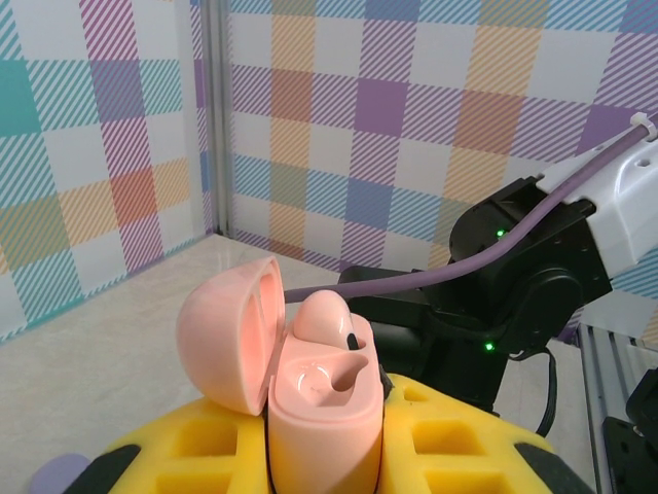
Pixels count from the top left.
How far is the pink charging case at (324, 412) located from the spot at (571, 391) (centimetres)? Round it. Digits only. 59
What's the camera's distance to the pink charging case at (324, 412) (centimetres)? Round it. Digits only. 6
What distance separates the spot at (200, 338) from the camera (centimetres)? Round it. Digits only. 7
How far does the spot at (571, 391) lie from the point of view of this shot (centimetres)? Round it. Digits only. 53
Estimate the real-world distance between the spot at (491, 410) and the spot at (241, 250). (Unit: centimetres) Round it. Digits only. 63
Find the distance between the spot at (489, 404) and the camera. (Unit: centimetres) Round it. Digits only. 26
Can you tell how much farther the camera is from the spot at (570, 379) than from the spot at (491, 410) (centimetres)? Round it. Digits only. 28
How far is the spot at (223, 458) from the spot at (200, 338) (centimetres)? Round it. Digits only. 2
